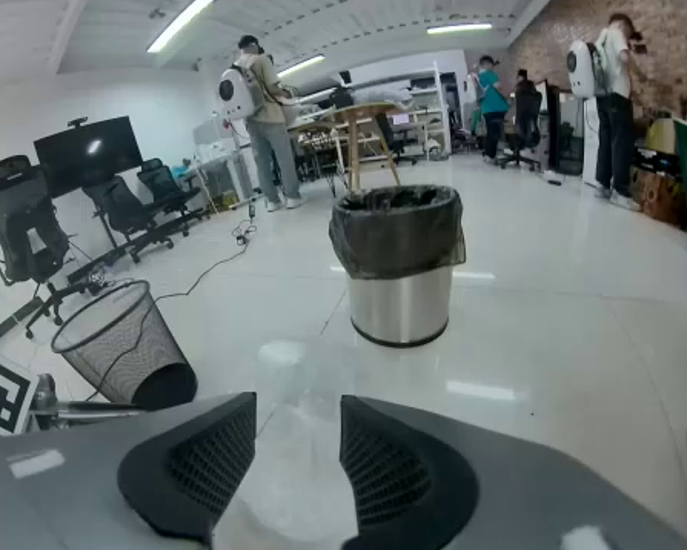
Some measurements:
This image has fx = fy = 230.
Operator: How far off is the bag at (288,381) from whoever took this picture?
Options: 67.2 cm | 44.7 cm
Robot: 44.7 cm
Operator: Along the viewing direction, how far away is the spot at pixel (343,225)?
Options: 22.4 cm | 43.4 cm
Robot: 43.4 cm
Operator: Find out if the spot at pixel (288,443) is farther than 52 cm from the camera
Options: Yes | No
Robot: No
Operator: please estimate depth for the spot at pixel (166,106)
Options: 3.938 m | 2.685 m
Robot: 2.685 m
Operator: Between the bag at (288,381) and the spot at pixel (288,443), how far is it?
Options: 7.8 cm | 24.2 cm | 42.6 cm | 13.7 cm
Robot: 13.7 cm
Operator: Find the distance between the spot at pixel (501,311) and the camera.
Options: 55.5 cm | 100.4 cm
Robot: 55.5 cm
